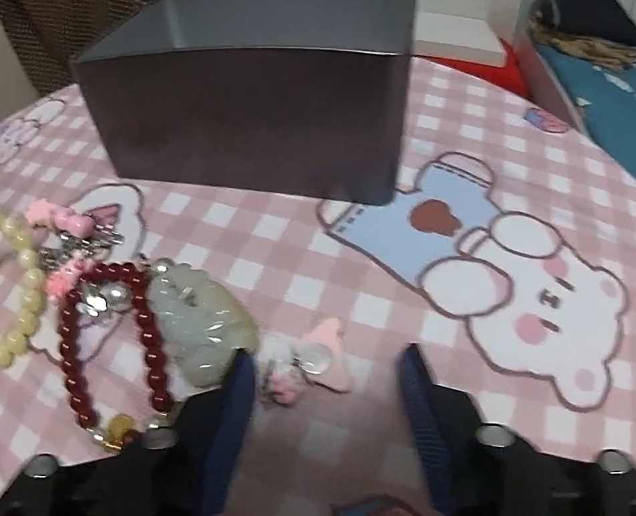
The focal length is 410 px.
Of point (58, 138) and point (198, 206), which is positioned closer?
point (198, 206)

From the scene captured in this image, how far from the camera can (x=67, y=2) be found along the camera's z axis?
23.21 inches

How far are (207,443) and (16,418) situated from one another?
10.2 centimetres

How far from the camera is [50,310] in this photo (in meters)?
0.146

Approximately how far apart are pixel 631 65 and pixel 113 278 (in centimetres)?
148.4

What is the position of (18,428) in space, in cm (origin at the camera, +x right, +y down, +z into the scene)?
(-11.2, 6.3, 11.4)

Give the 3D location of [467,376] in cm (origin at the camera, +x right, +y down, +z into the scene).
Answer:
(4.9, 3.9, 12.5)

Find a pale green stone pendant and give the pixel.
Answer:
(202, 329)

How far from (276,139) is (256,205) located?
33 millimetres

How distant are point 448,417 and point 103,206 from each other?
17.7cm

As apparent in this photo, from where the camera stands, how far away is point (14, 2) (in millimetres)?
578

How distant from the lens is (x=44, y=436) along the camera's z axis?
113 mm

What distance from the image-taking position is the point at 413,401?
0.100m

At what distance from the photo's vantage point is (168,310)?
133mm

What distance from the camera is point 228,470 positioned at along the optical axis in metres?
0.081

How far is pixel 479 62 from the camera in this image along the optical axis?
3.332 feet

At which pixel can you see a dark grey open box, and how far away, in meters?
[258,93], 0.139 meters

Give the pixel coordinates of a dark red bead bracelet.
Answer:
(112, 346)

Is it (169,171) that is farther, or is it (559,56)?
(559,56)

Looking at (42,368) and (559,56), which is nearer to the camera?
(42,368)
